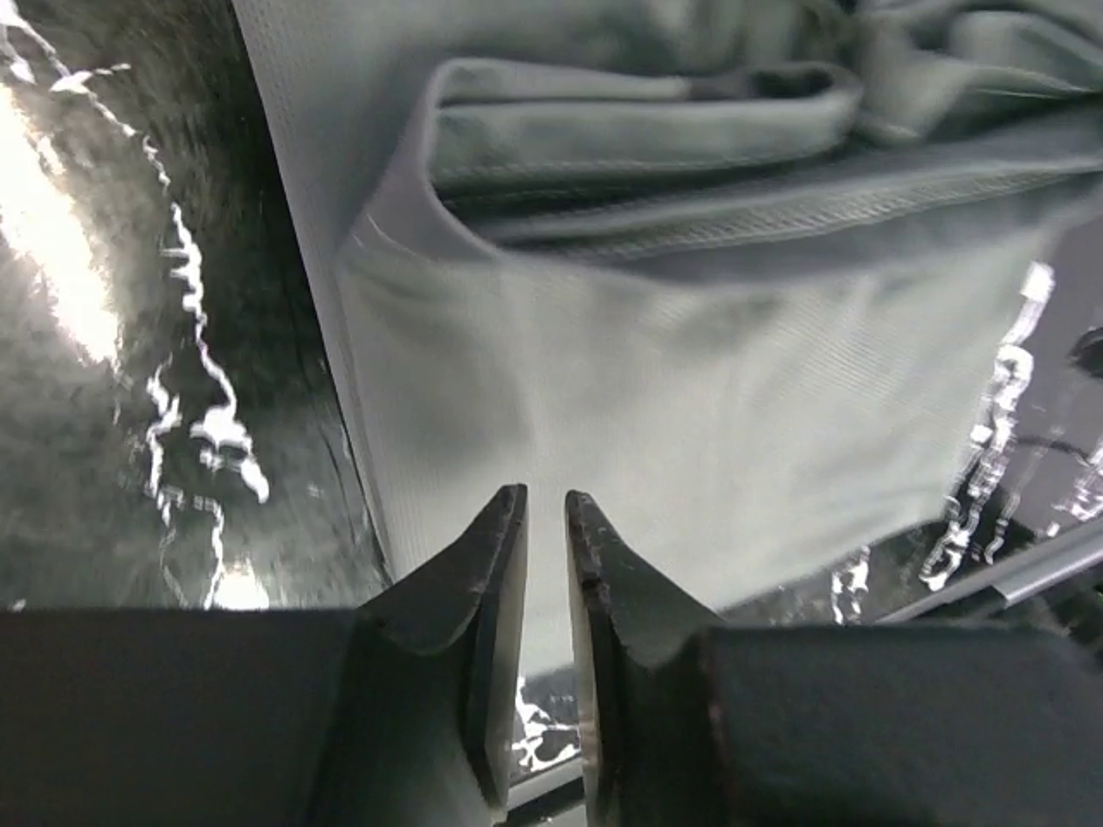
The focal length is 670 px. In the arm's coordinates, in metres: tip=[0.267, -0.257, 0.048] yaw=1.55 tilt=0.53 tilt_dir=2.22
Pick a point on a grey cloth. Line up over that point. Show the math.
Grey cloth: at (683, 262)
Going straight down, the gripper lands at: (503, 446)
Error right in the image ≈ 0.040 m
Error up in the image ≈ 0.046 m
Image right, in the arm's axes = (cos(yaw), sin(yaw)) = (cos(1.55), sin(1.55)) = (0.021, 1.000)
Image up, in the arm's axes = (-sin(yaw), cos(yaw)) = (-1.000, 0.021)
Move = error right × image right + error up × image up = 0.040 × (0.021, 1.000) + 0.046 × (-1.000, 0.021) = (-0.045, 0.041) m
New position = tip + move = (0.267, -0.257) + (-0.045, 0.041) = (0.222, -0.216) m
Distance to move = √((-0.045)² + 0.041²) = 0.061 m
Lined up before the move (within 0.02 m)? 0.061 ≥ 0.02, so no
